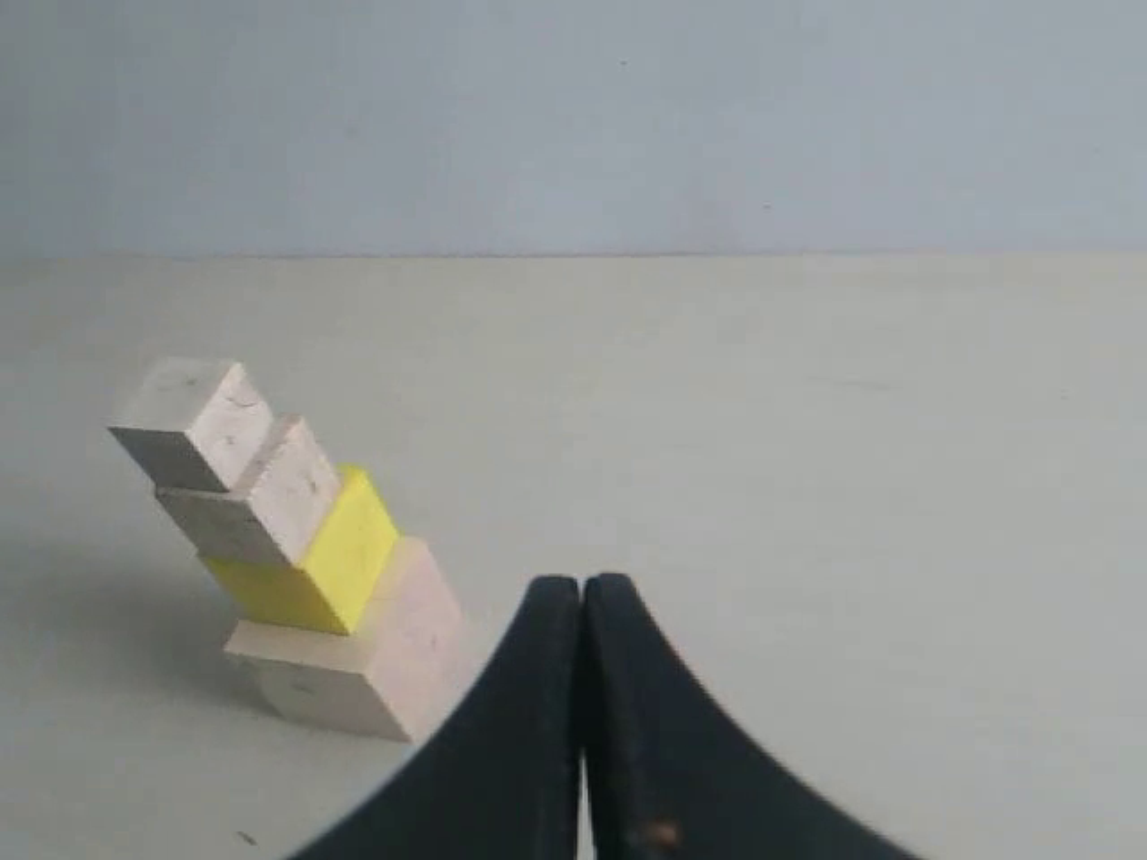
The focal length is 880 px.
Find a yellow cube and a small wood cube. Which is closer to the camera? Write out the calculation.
Yellow cube: pixel (319, 595), depth ≈ 41.3 cm
Small wood cube: pixel (198, 420), depth ≈ 34.3 cm
Compare the depths: 34.3 < 41.3
Closer to the camera: small wood cube
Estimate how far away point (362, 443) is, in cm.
65.8
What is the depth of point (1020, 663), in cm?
44.3
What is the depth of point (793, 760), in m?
0.432
